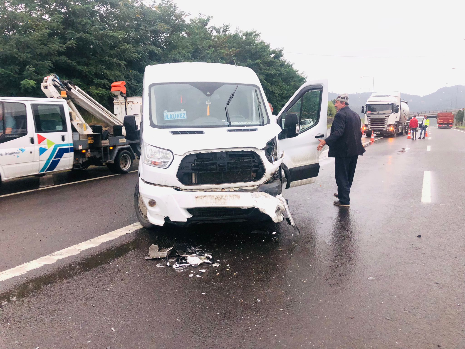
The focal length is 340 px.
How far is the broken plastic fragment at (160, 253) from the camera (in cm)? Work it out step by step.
Edges: (144, 258), (172, 247)
Actual span: about 37.5 cm
Span in pixels = sqrt((172 - 144)^2 + (258 - 247)^2) = 30 px
Distance = focal length * actual span / span in pixels = 340 * 37.5 / 30 = 425.0 cm
